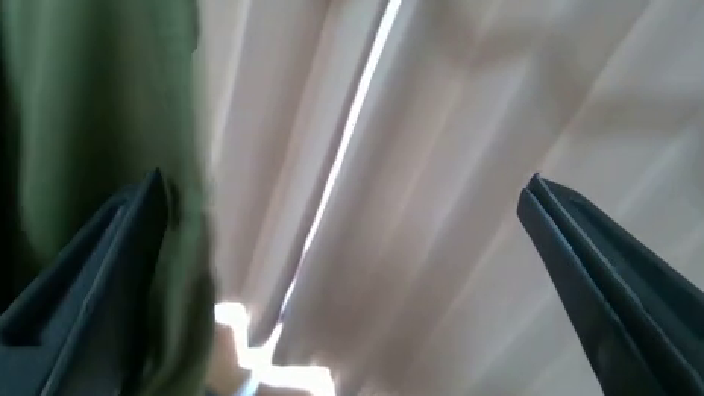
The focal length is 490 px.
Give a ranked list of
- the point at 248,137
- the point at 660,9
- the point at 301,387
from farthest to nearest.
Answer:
the point at 301,387 > the point at 248,137 > the point at 660,9

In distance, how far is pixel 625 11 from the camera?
1.860 feet

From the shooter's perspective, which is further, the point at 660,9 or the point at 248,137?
the point at 248,137

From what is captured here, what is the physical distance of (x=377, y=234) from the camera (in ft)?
2.790

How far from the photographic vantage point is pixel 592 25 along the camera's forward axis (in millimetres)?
586

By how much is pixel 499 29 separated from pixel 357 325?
62.1 cm

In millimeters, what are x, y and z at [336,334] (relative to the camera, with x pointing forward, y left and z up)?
(1034, 36, -290)

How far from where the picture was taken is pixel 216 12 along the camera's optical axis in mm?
761

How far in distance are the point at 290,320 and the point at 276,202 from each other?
0.326m

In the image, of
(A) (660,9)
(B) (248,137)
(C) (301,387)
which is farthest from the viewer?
(C) (301,387)

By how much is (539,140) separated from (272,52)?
38.7 centimetres

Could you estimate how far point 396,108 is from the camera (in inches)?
27.81

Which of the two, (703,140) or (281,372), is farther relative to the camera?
(281,372)

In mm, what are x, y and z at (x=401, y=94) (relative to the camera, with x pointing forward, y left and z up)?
(694, -66, 142)

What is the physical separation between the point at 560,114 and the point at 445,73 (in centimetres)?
15.3

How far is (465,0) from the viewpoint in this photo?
60.6cm

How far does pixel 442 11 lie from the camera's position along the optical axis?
617 millimetres

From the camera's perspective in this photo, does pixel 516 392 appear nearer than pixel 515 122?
No

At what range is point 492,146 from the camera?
27.65 inches

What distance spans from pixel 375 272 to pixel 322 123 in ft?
0.968

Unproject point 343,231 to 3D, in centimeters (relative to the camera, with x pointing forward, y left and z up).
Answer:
(87.3, 1.7, -6.0)

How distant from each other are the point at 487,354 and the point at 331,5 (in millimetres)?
643

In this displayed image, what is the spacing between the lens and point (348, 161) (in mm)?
798
